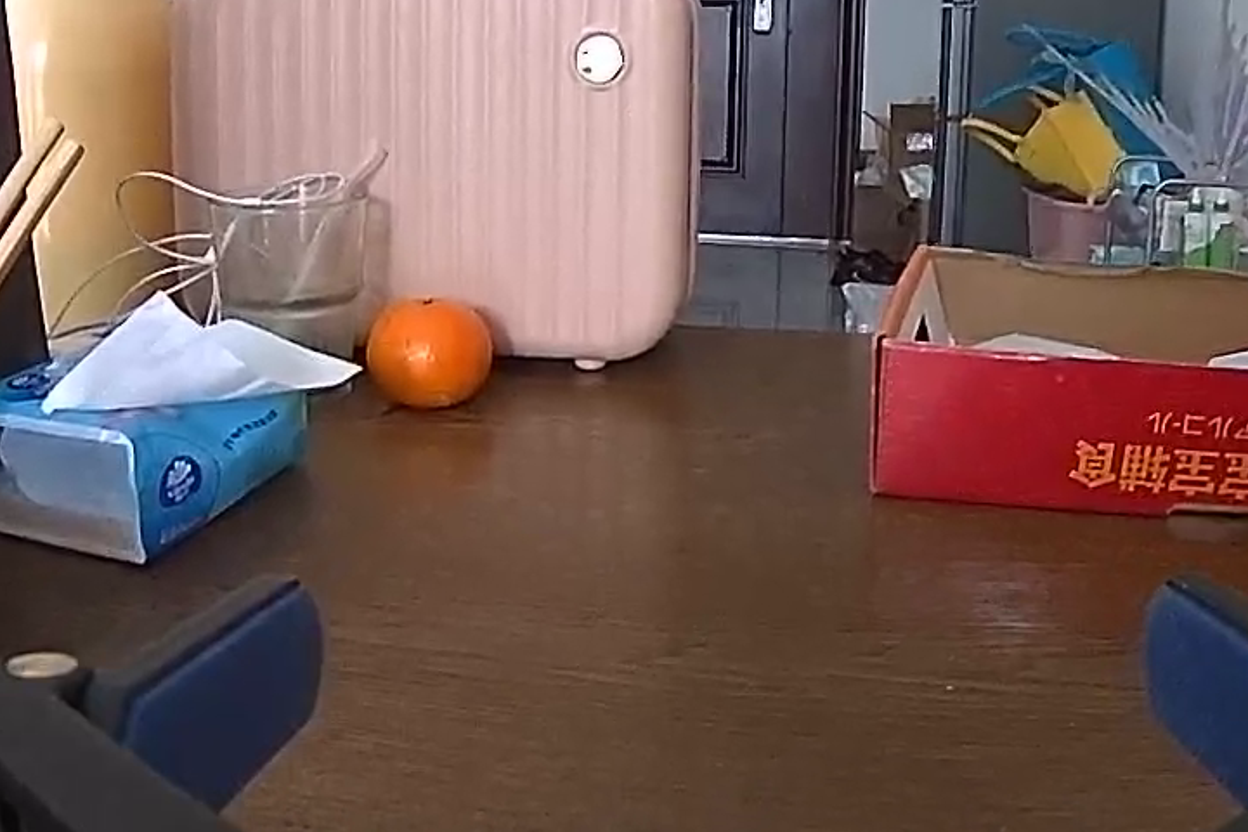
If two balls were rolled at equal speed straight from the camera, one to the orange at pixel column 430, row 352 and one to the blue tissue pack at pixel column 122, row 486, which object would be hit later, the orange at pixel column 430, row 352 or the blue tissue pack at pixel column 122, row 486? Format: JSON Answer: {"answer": "the orange"}
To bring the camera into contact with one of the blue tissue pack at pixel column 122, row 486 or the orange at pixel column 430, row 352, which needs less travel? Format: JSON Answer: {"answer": "the blue tissue pack"}
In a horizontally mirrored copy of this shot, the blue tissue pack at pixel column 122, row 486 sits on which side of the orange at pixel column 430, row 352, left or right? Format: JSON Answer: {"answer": "right"}
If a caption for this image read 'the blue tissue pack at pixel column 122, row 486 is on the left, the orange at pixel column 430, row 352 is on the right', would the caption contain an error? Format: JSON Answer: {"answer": "no"}
